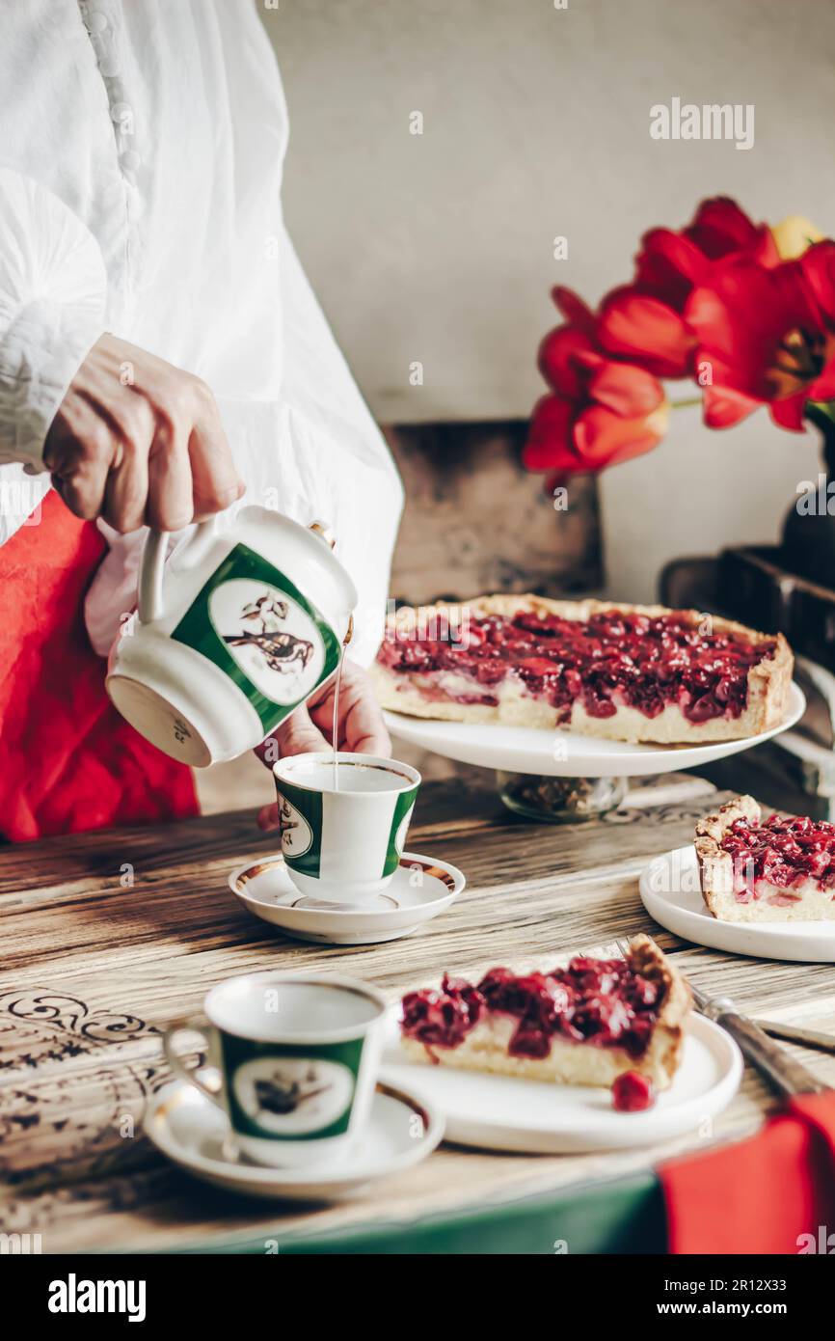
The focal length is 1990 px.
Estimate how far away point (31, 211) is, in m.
1.034
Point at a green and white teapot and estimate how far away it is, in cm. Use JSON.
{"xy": [229, 633], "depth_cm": 95.1}
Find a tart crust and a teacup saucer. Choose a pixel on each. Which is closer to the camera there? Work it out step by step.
Tart crust: at (605, 727), depth ≈ 136.0 cm
Teacup saucer: at (318, 1183), depth ≈ 81.9 cm
Compare the depths: 81.9 < 136.0
Closer: teacup saucer
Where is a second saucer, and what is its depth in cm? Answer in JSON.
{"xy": [339, 918], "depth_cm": 103.3}
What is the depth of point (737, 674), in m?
1.349
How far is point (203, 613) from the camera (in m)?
0.950
